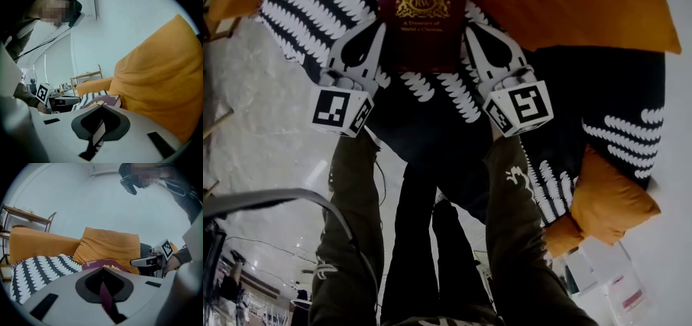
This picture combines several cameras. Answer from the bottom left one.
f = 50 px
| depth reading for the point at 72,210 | 0.795m |
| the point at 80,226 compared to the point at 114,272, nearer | The point at 114,272 |
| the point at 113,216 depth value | 0.653m |
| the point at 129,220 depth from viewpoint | 0.609m |
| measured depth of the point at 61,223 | 0.727m |
